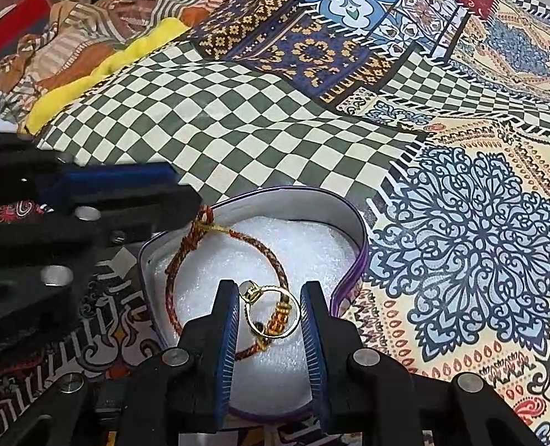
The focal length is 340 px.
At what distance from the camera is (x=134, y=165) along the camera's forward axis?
0.125m

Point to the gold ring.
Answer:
(269, 313)

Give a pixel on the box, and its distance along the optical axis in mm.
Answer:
[347,230], 146 mm

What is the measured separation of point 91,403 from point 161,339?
66 millimetres

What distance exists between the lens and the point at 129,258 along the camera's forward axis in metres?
0.182

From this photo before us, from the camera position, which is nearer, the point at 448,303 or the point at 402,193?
the point at 448,303

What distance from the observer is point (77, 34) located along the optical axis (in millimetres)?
602

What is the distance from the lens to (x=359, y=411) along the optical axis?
6.6 cm

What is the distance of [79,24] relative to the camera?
0.623 metres

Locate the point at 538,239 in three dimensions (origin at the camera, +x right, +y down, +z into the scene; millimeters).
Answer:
(148, 11, 151)

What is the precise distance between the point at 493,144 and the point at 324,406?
21.0cm

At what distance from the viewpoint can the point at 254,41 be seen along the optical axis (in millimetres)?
302

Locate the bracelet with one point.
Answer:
(219, 269)

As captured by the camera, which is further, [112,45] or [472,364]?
[112,45]

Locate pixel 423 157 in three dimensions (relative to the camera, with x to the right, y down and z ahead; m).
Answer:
(0.090, -0.039, 0.191)

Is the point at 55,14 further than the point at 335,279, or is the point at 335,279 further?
the point at 55,14

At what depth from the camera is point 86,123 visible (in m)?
0.223

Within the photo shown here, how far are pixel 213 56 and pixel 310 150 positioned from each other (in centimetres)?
16.2

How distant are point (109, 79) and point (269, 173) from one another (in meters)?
0.236

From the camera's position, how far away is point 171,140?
21.5 cm
